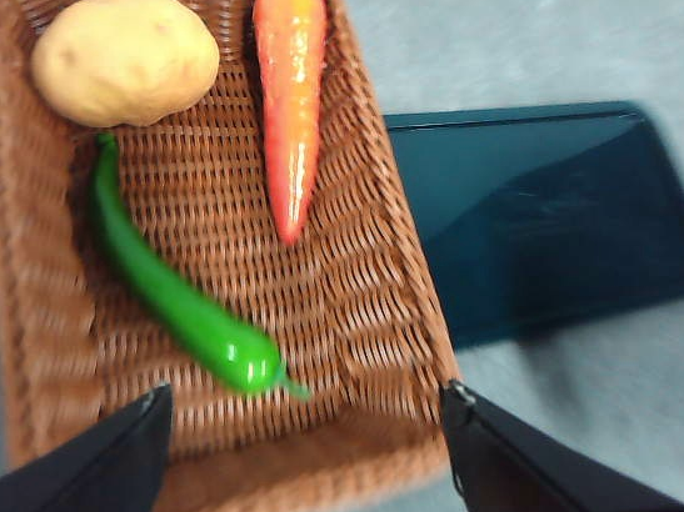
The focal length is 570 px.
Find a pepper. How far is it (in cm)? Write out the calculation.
Position in the image: (176, 300)
Edges: (93, 176), (263, 392)
Size in the image = √((263 - 93)² + (392 - 176)²) = 275 px
Physical size ≈ 14.2 cm
Distance = focal length × physical size / size in the image = 570 × 14.2 / 275 = 29.4 cm
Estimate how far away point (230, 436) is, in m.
0.289
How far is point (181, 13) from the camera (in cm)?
29.5
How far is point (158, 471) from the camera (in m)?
0.119
